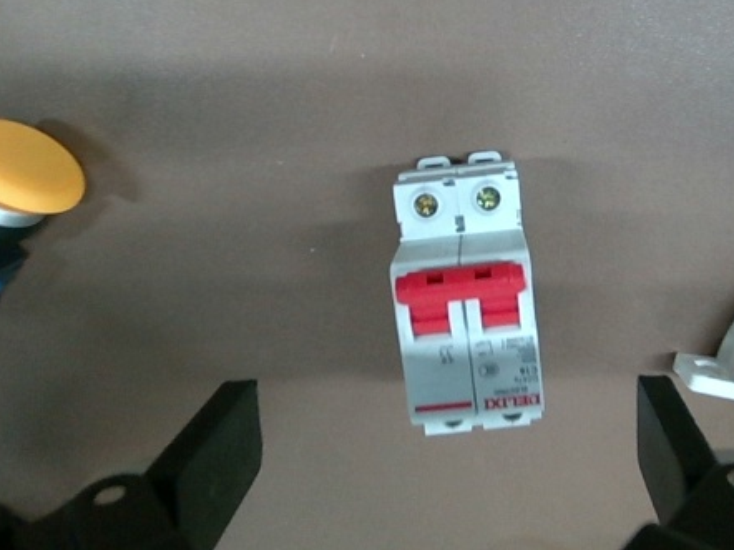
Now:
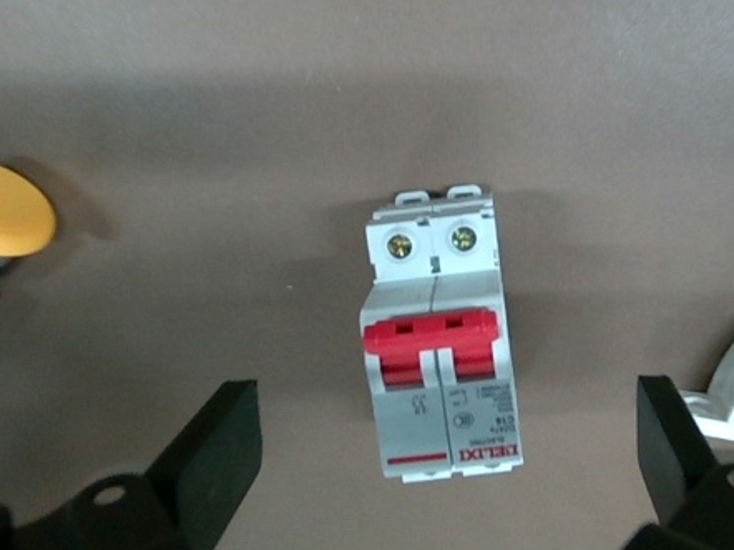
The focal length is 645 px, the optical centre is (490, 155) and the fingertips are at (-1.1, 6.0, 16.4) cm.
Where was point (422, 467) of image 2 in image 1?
[448, 416]
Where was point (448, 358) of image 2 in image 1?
[476, 310]
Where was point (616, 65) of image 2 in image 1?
[634, 36]
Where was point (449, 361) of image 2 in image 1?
[476, 312]
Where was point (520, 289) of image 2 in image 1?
[539, 252]
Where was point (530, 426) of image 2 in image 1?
[549, 384]
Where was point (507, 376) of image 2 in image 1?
[531, 327]
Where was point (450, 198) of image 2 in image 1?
[472, 163]
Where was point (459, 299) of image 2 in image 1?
[486, 254]
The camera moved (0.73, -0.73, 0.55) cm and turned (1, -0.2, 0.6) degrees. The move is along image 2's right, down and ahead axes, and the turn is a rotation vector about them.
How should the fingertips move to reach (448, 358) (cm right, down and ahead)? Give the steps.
In image 1: (476, 310)
Lens distortion: small
With the camera's turn undone = (476, 310) rotated by (-1, 0.2, -0.6) degrees = (480, 322)
Parallax in y = 322 − 358 = -36 px
Pixels from centre = 322 − 155 = 167 px
Depth = (focal length × move down − pixels from centre × move ahead) / parallax = (645 × (-0.73) − 167 × 0.55) / (-36) = (-470.85 − 91.85) / (-36) = -562.7 / (-36) = 15.6 cm
Right of the camera = (x − centre x) × depth / focal length = (448 − 490) × 15.6 / 645 = -1.0 cm
Down from the camera = (y − centre y) × depth / focal length = (358 − 155) × 15.6 / 645 = 4.9 cm
Offset = (right, down, depth) − fingertips = (-1.0, 4.9, 15.6) − (-1.1, 6.0, 16.4) = (0.1, -1.1, -0.8) cm
Between the fingers? maybe
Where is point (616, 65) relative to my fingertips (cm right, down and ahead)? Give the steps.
In image 1: (634, 36)
Lens distortion: small
With the camera's turn undone = (634, 36) rotated by (-1, 0.2, -0.6) degrees = (635, 46)
Parallax in x = 635 − 616 = 19 px
Pixels from centre = 635 − 490 = 145 px
Depth = (focal length × move right − pixels from centre × move ahead) / parallax = (645 × 0.73 − 145 × 0.55) / 19 = (470.85 − 79.75) / 19 = 391.1 / 19 = 20.6 cm
Right of the camera = (x − centre x) × depth / focal length = (616 − 490) × 20.6 / 645 = 4.0 cm
Down from the camera = (y − centre y) × depth / focal length = (65 − 155) × 20.6 / 645 = -2.9 cm
Offset = (right, down, depth) − fingertips = (4.0, -2.9, 20.6) − (-1.1, 6.0, 16.4) = (5.1, -8.9, 4.2) cm
Between the fingers? no
